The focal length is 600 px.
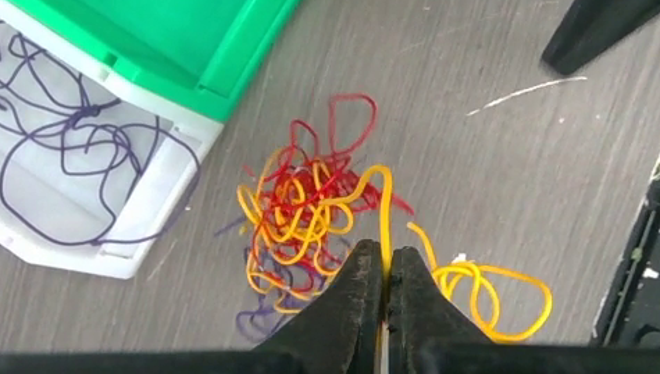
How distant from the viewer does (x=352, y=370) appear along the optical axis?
0.236 feet

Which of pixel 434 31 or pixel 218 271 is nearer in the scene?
pixel 434 31

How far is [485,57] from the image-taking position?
1.250ft

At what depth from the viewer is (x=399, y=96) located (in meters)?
0.39

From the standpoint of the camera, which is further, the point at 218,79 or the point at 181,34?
the point at 181,34

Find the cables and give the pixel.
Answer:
[307,216]

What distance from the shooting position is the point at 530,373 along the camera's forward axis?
0.03m

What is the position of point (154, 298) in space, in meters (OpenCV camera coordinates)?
(-0.122, 0.078, 0.437)

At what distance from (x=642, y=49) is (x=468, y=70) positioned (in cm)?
11.1

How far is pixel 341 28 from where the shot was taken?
0.40 m

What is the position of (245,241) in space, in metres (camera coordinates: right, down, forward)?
(-0.057, 0.037, 0.421)

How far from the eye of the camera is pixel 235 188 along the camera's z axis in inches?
16.48

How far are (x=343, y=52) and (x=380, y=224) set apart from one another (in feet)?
0.38

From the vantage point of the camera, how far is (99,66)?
34.2 cm

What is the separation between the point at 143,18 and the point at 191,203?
128 millimetres

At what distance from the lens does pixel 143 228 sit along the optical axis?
0.39 m

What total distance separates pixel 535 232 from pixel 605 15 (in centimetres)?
28.5

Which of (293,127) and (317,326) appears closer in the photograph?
(317,326)
